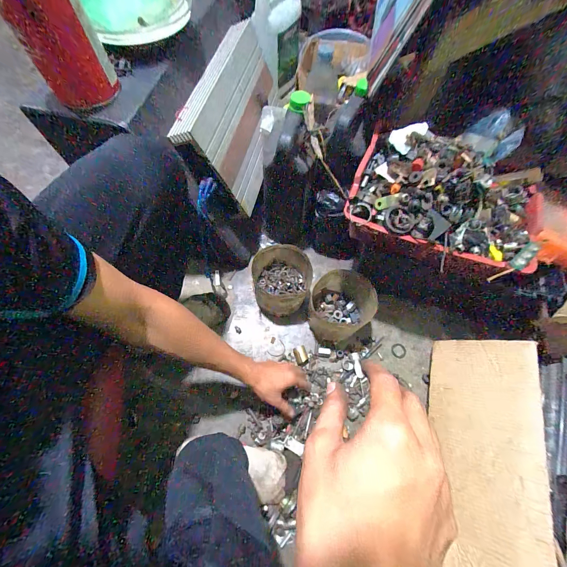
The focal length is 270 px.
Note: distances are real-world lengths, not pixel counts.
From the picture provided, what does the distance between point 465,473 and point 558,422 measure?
18.7cm

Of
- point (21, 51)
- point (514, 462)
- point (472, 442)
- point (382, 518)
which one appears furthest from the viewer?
point (472, 442)

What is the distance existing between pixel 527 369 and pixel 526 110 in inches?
17.84

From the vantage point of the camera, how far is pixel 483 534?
44.5cm

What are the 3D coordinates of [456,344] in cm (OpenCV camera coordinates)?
(38.7, 13.6, 60.6)

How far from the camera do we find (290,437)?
0.575 meters

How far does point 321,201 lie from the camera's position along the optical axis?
651mm

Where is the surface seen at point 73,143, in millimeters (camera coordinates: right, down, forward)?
(-381, -254, 492)

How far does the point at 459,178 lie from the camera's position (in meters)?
0.446

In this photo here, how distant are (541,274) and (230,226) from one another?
67.0cm

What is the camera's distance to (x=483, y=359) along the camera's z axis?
566 mm

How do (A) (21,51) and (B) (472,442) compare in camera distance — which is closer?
(A) (21,51)

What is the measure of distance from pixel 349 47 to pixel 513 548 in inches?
42.94

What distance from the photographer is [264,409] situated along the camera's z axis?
1.972 feet

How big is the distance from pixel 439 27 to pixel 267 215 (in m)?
0.450

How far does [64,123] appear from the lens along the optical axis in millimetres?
462

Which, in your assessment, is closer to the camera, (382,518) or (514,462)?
(382,518)

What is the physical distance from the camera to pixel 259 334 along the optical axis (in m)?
0.691

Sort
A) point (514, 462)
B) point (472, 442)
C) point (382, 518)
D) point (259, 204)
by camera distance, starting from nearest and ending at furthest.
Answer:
point (382, 518) → point (514, 462) → point (472, 442) → point (259, 204)

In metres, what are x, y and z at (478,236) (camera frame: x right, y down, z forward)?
(0.329, -0.079, 0.457)

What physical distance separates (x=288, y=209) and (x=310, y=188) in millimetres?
77

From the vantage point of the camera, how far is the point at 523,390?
506 millimetres
